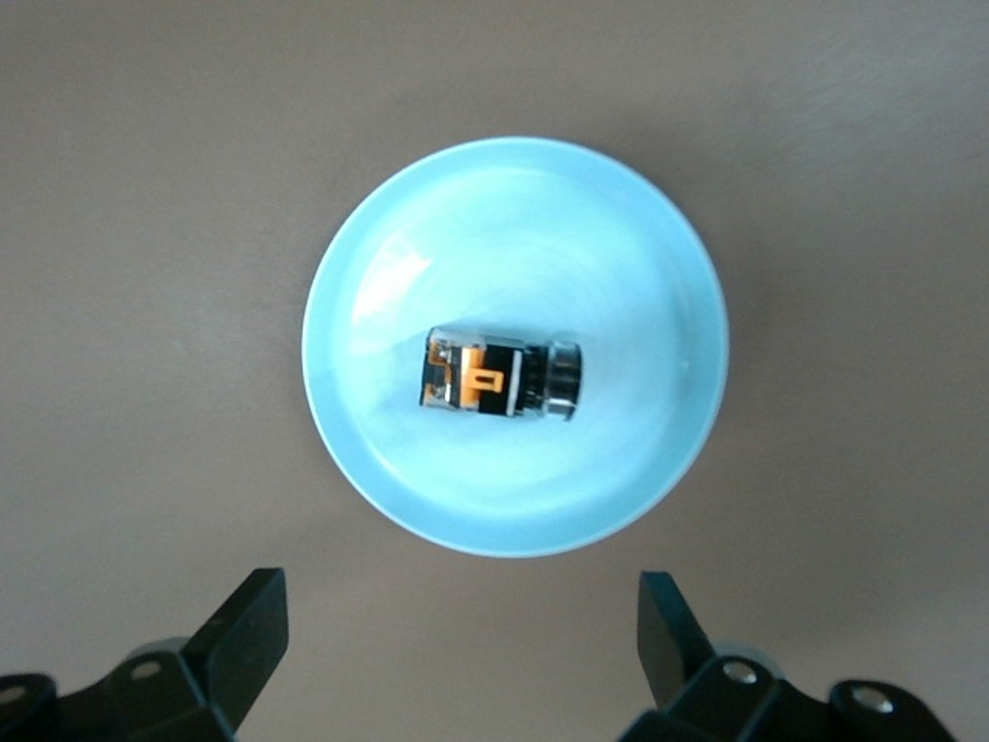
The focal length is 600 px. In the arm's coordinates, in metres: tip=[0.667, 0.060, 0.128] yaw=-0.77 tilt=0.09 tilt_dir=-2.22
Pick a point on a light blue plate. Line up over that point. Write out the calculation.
Light blue plate: at (533, 240)
Where the gripper would land: (474, 465)
Gap right in the picture ≈ 0.029 m
Gap up in the picture ≈ 0.102 m
Picture right, in the arm's axes = (cos(yaw), sin(yaw)) = (cos(-0.77), sin(-0.77)) = (0.718, -0.696)
Picture up, in the arm's axes = (-sin(yaw), cos(yaw)) = (0.696, 0.718)
Move = gap right * picture right + gap up * picture up = 0.029 * (0.718, -0.696) + 0.102 * (0.696, 0.718) = (0.092, 0.053) m
Target = tip + move = (0.667, 0.060) + (0.092, 0.053) = (0.759, 0.113) m
Distance to move = sqrt(0.092^2 + 0.053^2) = 0.106 m
Lined up before the move (within 0.02 m)? 0.106 >= 0.02, so no
